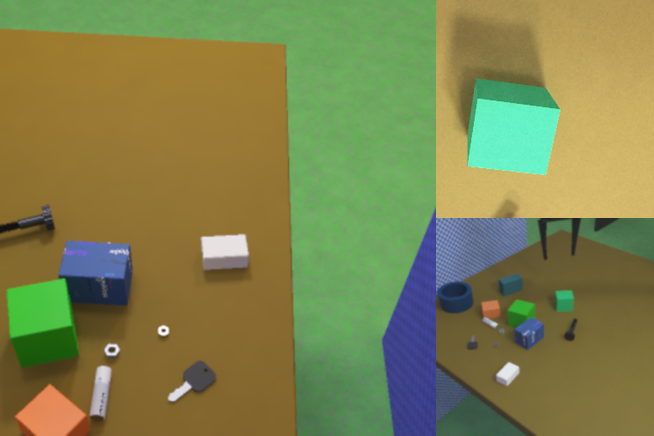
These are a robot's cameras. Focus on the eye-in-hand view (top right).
pixel (608, 134) camera range (m): 0.300
measured depth of the block at (511, 127) (m): 0.235
pixel (623, 149) depth estimate (m): 0.306
